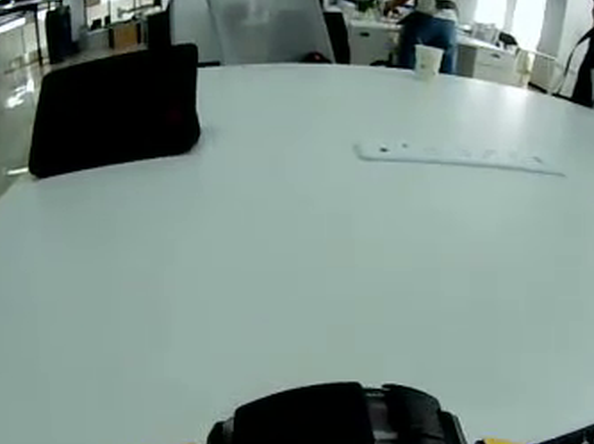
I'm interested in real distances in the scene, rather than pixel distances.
- point (562, 29) distance from point (272, 370): 629.0cm
- point (539, 24) vs point (313, 24) closest: point (313, 24)
- line length point (234, 8) to point (313, 24): 25.6cm
- farther target (point (272, 370), point (562, 29)): point (562, 29)
